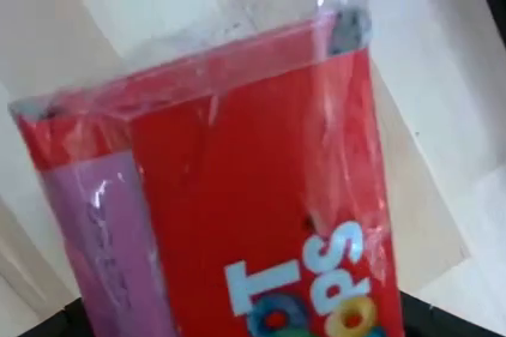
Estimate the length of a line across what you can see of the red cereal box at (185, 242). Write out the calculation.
Actual size ≈ 4.7 cm
Edge pixels: (70, 257), (387, 218)
Size in the image = √((387 - 70)² + (257 - 218)²) = 319 px
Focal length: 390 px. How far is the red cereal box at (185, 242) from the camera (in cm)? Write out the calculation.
Distance from the camera = focal length × actual size / size in the image = 390 × 4.7 / 319 = 5.7 cm
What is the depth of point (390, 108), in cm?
16.7
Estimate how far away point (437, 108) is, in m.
0.169
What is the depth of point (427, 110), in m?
0.169
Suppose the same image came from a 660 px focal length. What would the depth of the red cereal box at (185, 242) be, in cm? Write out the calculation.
Distance from the camera = focal length × actual size / size in the image = 660 × 4.7 / 319 = 9.7 cm
